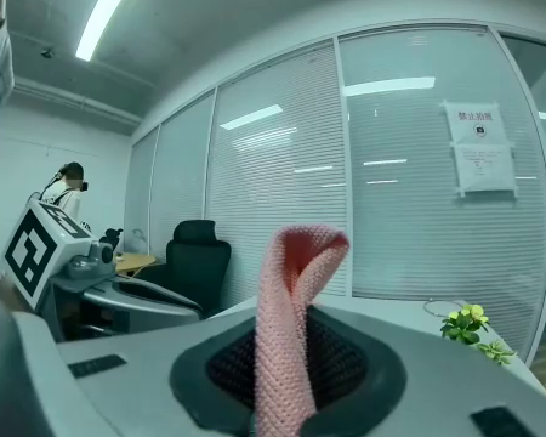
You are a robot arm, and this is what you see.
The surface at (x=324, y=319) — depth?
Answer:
About 0.081 m
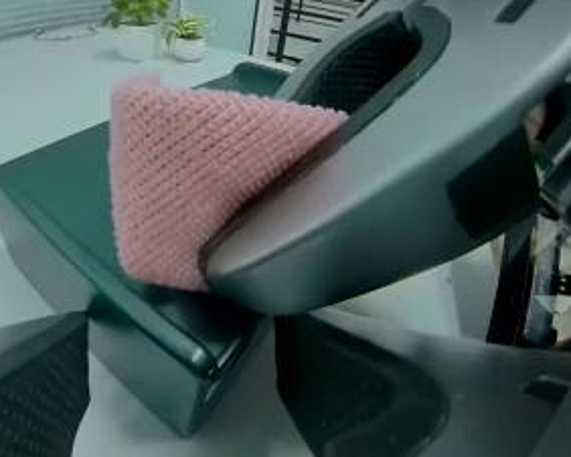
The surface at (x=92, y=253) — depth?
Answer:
About 0.084 m
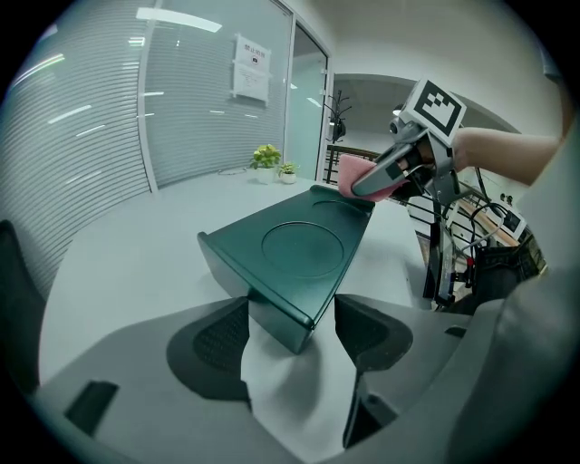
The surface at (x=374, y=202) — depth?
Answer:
About 0.214 m
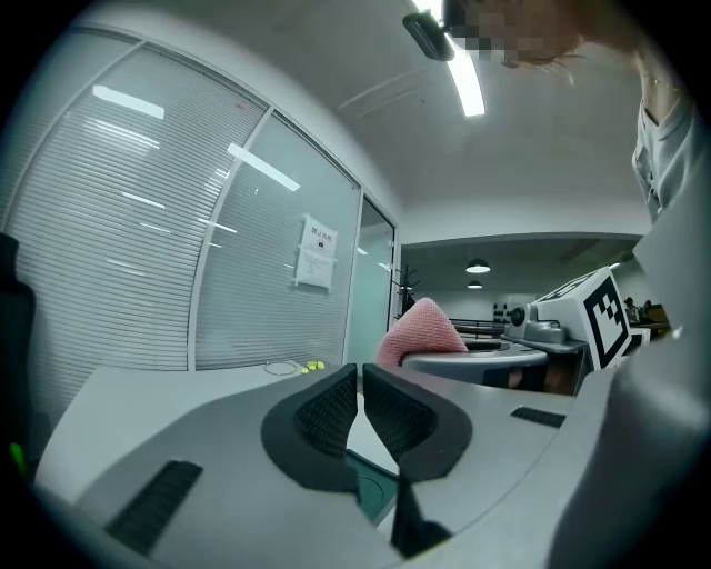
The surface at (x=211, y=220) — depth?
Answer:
About 0.599 m
